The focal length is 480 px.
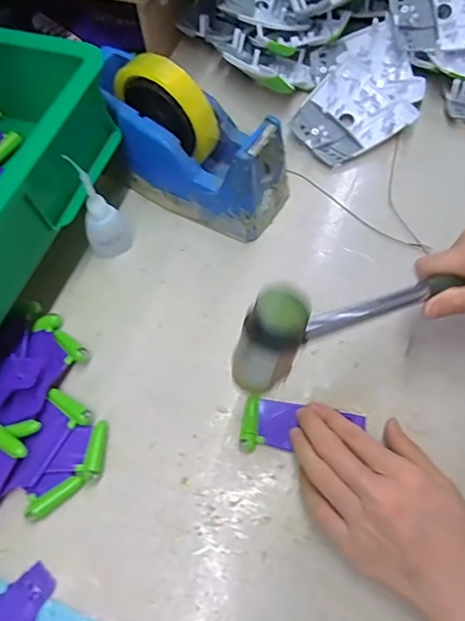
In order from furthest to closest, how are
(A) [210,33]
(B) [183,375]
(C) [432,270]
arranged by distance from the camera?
1. (A) [210,33]
2. (B) [183,375]
3. (C) [432,270]

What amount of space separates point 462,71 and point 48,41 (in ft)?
1.321

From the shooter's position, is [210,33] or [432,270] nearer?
[432,270]

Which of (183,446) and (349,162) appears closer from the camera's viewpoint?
(183,446)

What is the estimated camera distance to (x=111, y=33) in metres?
0.578

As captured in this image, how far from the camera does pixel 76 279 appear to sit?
1.402 feet

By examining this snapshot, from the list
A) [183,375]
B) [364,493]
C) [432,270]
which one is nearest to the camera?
[364,493]

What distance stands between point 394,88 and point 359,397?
0.341 meters

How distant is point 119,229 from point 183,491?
8.83 inches

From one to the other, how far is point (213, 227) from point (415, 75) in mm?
279

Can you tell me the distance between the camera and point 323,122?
49.1 cm

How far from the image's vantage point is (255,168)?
1.259 ft

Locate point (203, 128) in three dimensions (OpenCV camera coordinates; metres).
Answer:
(-0.024, -0.150, 0.396)

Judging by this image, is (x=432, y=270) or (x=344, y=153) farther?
(x=344, y=153)

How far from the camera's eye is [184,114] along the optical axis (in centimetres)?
38.9

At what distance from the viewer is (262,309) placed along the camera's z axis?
0.832 ft

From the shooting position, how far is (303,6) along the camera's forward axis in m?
0.498

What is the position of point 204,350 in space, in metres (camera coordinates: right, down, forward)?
(-0.024, 0.033, 0.394)

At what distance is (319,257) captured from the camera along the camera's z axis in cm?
43.7

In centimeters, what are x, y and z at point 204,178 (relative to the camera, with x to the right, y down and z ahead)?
(-2.4, -11.4, 41.5)

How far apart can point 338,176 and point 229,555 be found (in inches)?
13.67

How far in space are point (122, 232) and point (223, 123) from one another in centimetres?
13.1

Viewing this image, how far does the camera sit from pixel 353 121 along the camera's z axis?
0.490 meters
